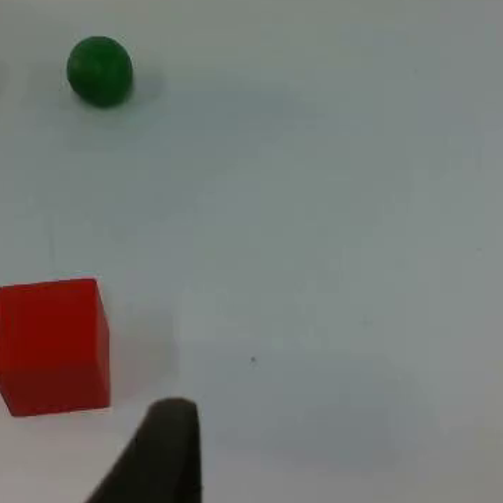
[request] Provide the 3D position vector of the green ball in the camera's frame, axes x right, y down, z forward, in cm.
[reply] (-8.8, -10.4, 55.3)
